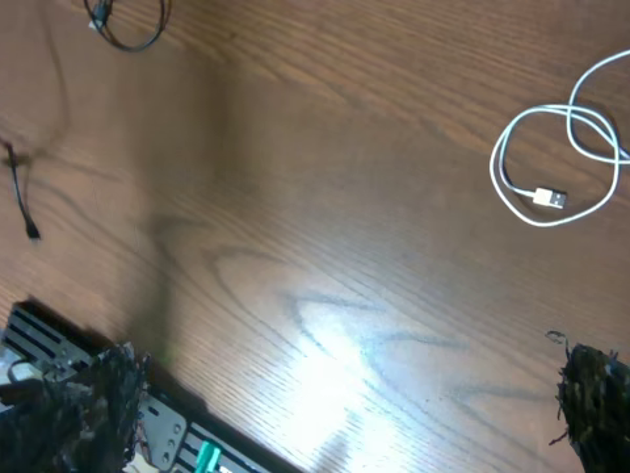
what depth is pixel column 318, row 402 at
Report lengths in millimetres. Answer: Approx. 455 millimetres
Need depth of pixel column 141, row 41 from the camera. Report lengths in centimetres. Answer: Approx. 54.3 centimetres
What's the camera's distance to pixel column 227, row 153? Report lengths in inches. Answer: Approx. 19.6 inches
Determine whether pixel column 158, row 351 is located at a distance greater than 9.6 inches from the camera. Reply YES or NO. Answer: YES
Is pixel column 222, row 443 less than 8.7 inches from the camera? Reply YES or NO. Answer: NO
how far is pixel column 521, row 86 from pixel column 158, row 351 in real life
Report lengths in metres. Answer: Approx. 0.495 metres
